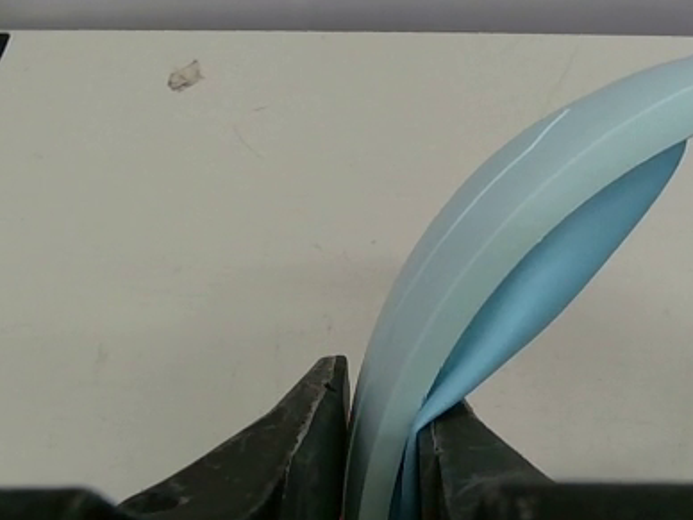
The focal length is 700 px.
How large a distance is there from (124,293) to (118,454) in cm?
10.6

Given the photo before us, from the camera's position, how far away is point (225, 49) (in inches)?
22.42

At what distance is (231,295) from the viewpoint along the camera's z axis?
45.4 centimetres

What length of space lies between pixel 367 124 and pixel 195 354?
20.6 cm

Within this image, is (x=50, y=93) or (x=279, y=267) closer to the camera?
(x=279, y=267)

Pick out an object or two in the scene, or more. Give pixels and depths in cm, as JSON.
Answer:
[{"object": "light blue headband", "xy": [565, 150], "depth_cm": 11.0}]

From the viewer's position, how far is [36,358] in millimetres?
446

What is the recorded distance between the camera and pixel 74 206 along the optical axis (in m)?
0.50

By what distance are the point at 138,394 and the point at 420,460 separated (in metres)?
0.35

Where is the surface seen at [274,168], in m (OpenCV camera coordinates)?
(-0.050, -0.063, 0.504)

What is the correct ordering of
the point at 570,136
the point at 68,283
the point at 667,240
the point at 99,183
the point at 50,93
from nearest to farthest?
the point at 570,136, the point at 667,240, the point at 68,283, the point at 99,183, the point at 50,93

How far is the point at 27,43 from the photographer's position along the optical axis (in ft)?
1.95

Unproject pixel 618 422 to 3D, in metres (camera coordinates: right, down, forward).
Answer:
(0.156, 0.093, 0.385)

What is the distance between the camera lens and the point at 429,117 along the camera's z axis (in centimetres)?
51.4

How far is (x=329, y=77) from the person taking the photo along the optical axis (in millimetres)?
543

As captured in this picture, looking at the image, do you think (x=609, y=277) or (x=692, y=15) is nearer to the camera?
(x=609, y=277)

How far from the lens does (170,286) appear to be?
463 mm

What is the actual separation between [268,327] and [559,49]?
310 mm
